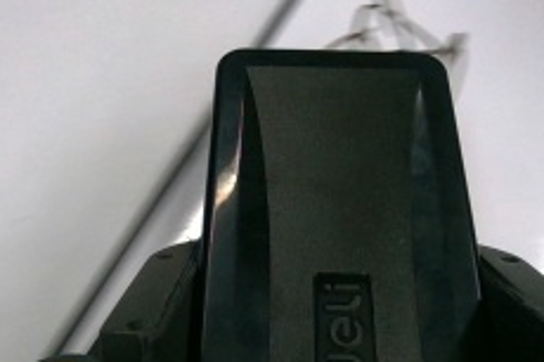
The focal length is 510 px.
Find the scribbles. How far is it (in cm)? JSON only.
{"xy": [389, 17], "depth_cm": 16.0}
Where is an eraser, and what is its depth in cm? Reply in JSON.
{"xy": [341, 259], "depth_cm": 8.0}
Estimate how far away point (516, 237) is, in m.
0.127
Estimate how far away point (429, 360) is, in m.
0.073
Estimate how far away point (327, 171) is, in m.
0.087
